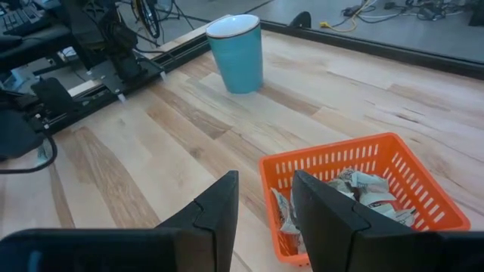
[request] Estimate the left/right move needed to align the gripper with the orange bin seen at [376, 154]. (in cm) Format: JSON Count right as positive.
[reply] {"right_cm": 14.1}
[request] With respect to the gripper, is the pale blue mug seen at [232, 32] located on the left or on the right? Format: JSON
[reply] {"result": "left"}
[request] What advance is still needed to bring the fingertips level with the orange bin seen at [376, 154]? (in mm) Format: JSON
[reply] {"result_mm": 158}
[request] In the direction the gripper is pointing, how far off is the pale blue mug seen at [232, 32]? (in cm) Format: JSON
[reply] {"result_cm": 33.4}
